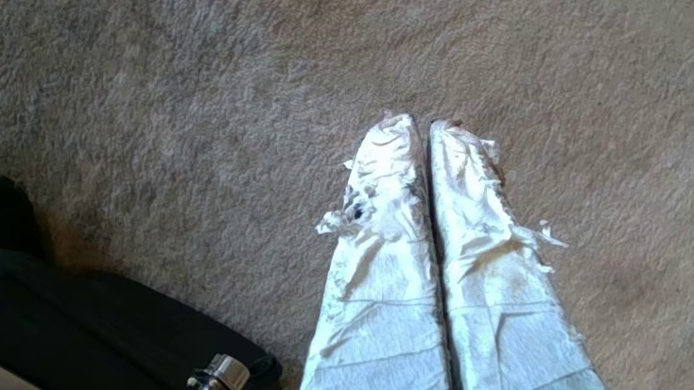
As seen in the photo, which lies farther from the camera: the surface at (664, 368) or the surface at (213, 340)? the surface at (664, 368)
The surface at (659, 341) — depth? 57.3 cm
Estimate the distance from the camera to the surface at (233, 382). 35.5 cm
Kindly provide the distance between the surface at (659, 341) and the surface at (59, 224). 57.3 cm
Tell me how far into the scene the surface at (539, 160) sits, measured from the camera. 51.9 cm
